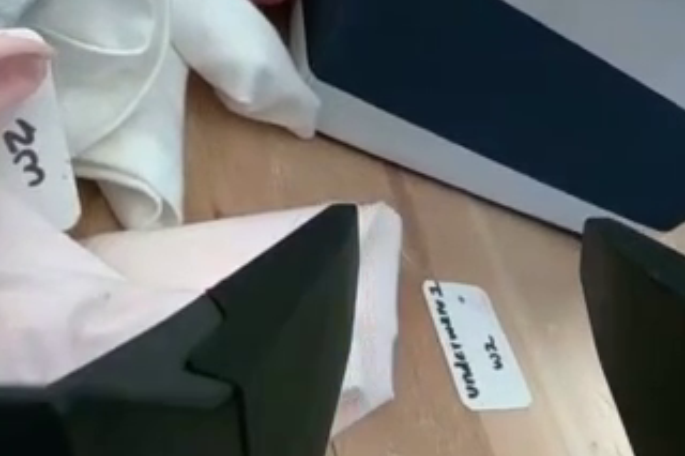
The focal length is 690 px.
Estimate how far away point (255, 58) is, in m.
0.235
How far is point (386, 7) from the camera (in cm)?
23.8
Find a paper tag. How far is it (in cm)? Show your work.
Pixel: (472, 347)
Endpoints: (456, 284), (499, 409)
Size in pixels = √((499 − 456)² + (409 − 284)²) = 132 px
True size ≈ 5.0 cm
Distance from the camera = focal length × true size / size in pixels = 690 × 5.0 / 132 = 26.1 cm
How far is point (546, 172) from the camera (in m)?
0.314
